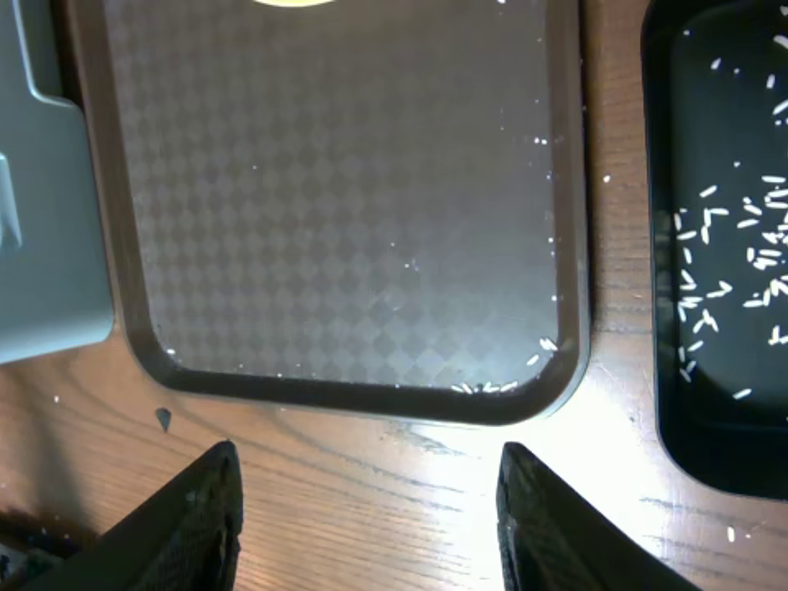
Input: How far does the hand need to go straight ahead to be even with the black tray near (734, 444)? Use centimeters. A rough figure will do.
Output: Estimated 10 cm.
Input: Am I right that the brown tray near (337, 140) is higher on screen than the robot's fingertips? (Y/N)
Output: Y.
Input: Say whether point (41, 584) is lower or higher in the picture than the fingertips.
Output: Point (41, 584) is lower in the picture.
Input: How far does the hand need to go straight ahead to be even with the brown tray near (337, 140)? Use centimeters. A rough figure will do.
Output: Estimated 22 cm.
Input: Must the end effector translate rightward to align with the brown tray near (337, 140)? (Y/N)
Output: N
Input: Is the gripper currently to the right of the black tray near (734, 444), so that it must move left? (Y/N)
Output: N
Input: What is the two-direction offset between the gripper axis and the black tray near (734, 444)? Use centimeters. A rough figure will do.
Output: It's 15 cm to the right and 7 cm down in the gripper's frame.
